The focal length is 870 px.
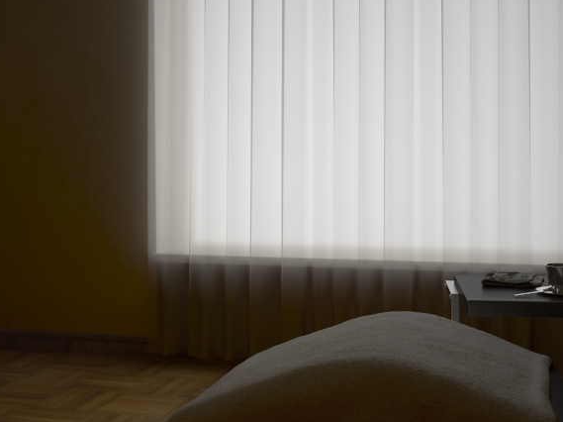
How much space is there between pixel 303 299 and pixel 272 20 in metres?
1.18

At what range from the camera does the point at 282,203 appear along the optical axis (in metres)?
3.66

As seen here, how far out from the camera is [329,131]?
3.62 meters

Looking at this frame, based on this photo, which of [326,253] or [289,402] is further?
[326,253]

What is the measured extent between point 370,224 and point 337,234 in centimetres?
14

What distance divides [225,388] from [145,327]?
7.03 ft

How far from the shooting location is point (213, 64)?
3.73 m

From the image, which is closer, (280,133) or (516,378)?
(516,378)

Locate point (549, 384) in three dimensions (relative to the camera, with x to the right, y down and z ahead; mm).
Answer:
(578, 373, 1924)

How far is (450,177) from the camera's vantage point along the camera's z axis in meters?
3.47

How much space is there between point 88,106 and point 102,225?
55cm

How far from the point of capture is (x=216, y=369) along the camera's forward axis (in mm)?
3770

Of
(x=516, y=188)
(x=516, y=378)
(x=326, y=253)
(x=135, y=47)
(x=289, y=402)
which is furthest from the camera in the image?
(x=135, y=47)

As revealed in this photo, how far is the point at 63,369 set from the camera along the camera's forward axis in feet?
12.4

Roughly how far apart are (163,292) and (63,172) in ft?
2.51

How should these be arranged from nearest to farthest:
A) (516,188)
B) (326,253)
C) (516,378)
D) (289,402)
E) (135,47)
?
(289,402)
(516,378)
(516,188)
(326,253)
(135,47)

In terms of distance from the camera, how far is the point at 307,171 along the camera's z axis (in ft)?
12.0

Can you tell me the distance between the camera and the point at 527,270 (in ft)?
11.2

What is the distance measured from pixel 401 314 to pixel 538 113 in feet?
4.95

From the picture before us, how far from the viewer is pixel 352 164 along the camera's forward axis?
3.60 m

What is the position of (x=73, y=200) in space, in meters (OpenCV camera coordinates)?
(-0.97, -0.05, 4.05)

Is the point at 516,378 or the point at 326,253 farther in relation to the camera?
the point at 326,253

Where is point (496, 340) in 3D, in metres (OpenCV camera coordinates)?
(0.53, 0.32, 2.18)
